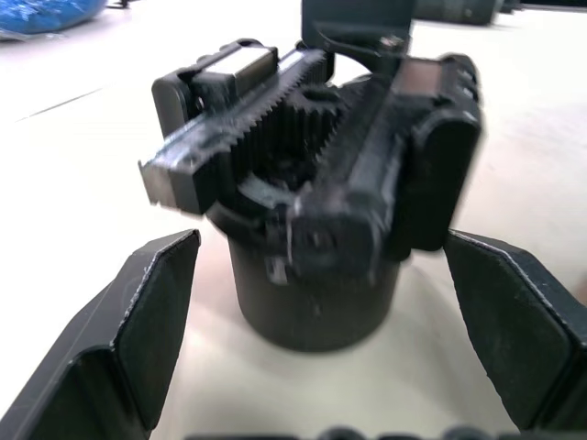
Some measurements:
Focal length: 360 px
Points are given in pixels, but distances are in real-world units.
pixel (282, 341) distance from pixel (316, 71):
7cm
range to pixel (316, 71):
10cm
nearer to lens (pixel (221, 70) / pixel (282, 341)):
pixel (221, 70)
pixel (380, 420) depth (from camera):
8cm
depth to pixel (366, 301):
9cm
